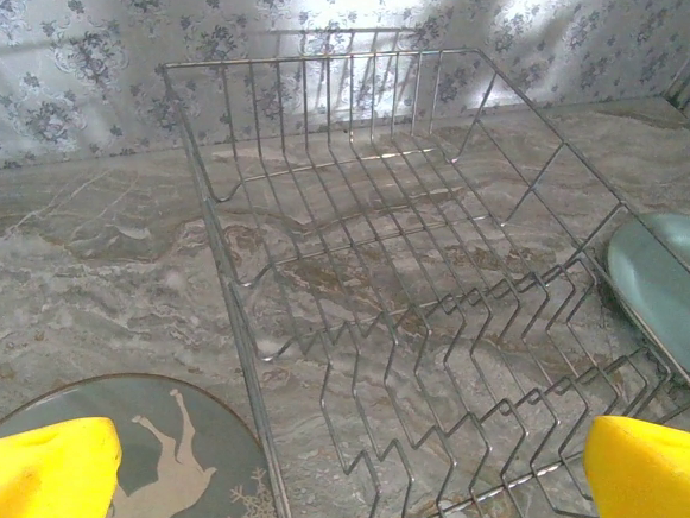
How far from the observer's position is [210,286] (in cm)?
41.2

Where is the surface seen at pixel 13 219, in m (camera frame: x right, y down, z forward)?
(-0.311, -0.037, 0.433)

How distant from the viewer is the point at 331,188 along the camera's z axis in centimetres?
50.9

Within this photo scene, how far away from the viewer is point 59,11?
1.317 feet

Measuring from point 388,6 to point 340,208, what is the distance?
0.22 m

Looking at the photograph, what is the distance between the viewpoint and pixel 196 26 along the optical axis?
44.8 cm

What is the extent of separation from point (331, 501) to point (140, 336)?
0.647ft

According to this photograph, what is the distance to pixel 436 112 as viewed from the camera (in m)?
0.63

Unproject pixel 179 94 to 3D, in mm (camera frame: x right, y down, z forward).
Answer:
(-175, -174, 494)

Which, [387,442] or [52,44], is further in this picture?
[52,44]

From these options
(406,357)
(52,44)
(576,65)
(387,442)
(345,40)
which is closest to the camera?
(387,442)

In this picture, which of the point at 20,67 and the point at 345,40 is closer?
the point at 20,67

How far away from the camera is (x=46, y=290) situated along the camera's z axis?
1.282 feet

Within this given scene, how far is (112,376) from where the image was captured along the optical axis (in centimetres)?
32.9

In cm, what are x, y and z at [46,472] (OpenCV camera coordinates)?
(-4.8, 3.4, 7.3)

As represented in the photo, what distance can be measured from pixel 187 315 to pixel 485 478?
268 millimetres

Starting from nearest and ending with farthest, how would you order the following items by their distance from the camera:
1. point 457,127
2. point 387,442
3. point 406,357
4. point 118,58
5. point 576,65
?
point 387,442 → point 406,357 → point 118,58 → point 457,127 → point 576,65

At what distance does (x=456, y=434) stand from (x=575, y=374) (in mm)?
126

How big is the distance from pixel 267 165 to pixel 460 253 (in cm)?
22.9

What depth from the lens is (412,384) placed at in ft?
1.24

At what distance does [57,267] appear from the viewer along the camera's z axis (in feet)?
1.33

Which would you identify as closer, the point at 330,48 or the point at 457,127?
the point at 330,48

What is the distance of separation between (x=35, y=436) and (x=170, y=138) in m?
0.50
